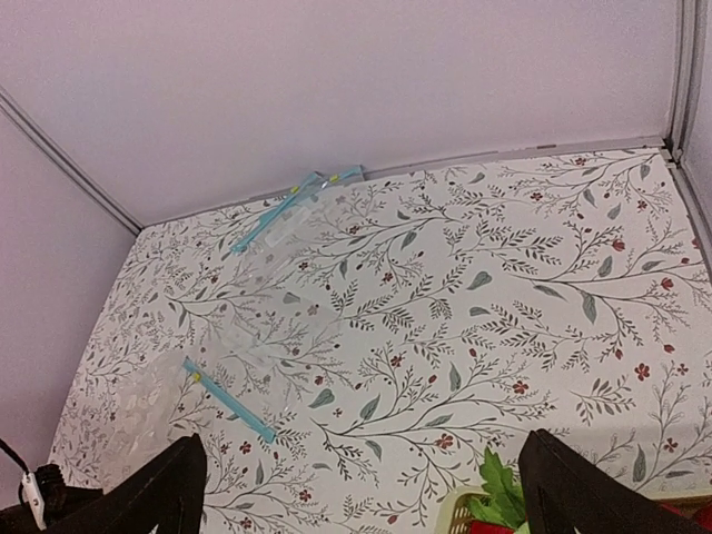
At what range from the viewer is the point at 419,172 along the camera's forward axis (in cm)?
56.3

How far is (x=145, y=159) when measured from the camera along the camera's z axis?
695 millimetres

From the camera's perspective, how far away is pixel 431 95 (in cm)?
48.8

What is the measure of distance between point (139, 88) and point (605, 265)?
75.3 centimetres

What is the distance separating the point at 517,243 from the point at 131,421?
646mm

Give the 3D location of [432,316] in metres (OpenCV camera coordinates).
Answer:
(0.085, 0.058, 0.423)

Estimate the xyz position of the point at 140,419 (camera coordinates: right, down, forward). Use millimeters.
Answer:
(-354, 253, 516)

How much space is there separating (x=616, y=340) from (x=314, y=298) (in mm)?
374

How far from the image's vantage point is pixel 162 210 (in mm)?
832

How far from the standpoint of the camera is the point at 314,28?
1.419 feet

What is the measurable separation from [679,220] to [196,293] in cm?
73.8

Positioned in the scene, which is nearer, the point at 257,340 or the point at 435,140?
the point at 257,340

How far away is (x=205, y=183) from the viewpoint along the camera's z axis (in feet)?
2.399

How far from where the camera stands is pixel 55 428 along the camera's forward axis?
0.630 meters

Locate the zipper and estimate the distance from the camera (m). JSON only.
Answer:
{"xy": [227, 403], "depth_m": 0.468}

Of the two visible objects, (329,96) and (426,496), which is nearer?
(426,496)

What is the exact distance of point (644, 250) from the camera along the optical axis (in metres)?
0.347
